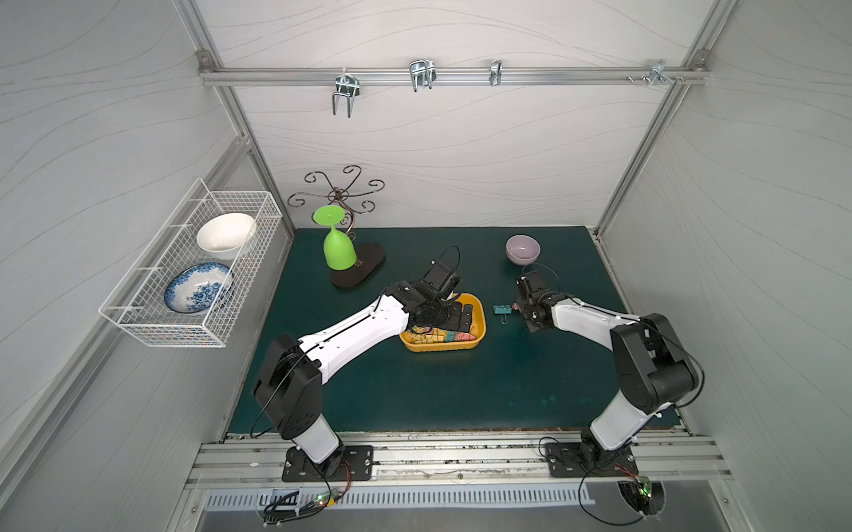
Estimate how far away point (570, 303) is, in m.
0.661
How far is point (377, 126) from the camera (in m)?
0.943
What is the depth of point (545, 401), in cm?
84.4
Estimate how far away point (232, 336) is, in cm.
62.0
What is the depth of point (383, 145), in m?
0.999
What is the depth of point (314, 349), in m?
0.462
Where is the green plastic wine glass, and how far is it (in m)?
(340, 253), 0.870 m
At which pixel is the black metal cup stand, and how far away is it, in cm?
(369, 256), 113.9 cm
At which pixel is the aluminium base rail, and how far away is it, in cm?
(370, 458), 74.9 cm
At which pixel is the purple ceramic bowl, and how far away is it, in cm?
(522, 249), 114.7 cm
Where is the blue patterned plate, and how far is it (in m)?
(194, 287), 0.659 m
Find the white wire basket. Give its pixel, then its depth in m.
(198, 275), 0.658 m
